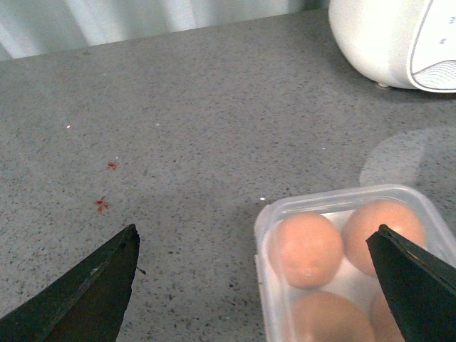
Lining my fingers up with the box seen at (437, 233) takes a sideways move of 10 centimeters right.
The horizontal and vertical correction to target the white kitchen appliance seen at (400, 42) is 14 centimeters right and 5 centimeters up.
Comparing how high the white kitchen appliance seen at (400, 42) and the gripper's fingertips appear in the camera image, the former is higher.
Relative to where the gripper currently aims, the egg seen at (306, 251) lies 3 centimeters right and 4 centimeters down.
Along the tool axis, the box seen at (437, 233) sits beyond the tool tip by 3 centimeters.
